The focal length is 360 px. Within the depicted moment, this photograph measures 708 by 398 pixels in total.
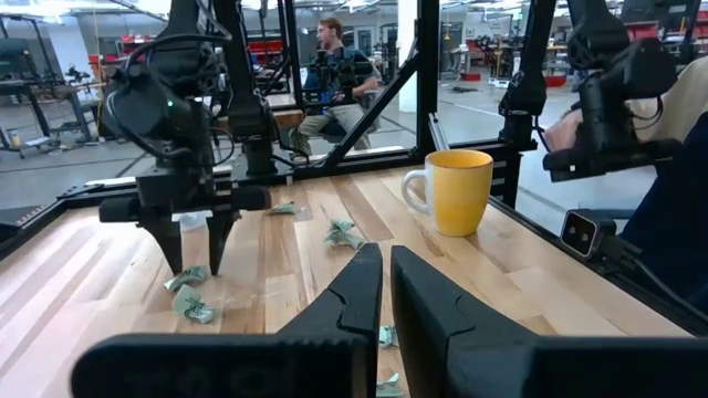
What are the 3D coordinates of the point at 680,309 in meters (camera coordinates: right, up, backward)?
(0.305, -0.100, -0.333)

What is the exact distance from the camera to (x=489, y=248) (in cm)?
45.9

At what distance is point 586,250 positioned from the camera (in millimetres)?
405

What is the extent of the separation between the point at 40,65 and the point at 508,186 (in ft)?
16.54

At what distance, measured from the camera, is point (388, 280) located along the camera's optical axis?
0.39 meters

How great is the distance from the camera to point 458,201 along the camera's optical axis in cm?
46.2

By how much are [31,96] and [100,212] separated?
497.7cm

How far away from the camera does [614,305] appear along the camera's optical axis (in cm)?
34.5

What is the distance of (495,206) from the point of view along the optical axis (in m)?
0.57

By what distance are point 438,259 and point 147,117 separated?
35.2 cm

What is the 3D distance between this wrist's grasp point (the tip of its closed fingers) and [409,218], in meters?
0.45

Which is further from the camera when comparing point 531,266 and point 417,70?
point 417,70

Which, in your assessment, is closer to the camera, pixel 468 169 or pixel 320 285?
pixel 320 285

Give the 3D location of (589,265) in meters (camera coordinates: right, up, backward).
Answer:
(0.264, -0.072, -0.404)

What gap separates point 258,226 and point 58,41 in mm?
4783

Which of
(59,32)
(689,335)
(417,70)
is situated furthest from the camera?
(59,32)

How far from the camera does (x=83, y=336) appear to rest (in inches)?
13.73

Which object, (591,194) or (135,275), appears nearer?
(135,275)

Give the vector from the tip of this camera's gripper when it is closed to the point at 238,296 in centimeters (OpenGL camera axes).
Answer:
(-14.1, -8.6, -28.7)

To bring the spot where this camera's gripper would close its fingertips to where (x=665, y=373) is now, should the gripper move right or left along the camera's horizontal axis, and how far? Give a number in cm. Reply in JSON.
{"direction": "right", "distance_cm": 2.1}

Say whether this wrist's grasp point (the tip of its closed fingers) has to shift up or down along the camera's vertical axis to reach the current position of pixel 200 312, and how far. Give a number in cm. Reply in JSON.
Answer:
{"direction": "down", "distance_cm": 9.6}

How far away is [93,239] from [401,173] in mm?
548

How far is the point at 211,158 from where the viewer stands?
0.43 metres

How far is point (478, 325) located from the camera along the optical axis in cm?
6.1

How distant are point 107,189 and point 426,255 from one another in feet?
2.16

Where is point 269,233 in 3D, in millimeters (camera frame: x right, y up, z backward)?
(-130, -47, -534)

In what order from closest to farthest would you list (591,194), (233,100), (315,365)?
(315,365)
(233,100)
(591,194)
